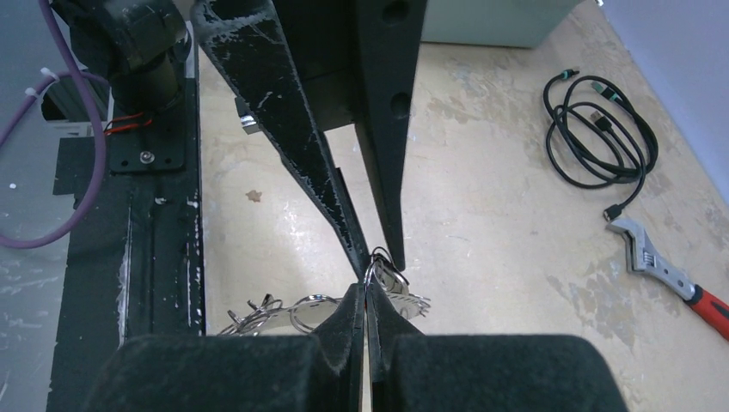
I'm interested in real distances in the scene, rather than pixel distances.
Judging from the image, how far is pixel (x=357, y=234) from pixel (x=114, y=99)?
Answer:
I'd say 375 mm.
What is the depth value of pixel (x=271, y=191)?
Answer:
Its depth is about 404 mm.
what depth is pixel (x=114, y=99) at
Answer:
Close to 389 mm.
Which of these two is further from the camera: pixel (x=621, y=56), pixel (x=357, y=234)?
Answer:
Pixel (x=621, y=56) is more distant.
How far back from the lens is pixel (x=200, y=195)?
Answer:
About 386 mm.
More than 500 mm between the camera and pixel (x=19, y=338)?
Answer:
no
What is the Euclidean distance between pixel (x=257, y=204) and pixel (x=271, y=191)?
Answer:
My estimate is 21 mm.
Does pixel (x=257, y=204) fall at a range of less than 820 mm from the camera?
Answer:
yes
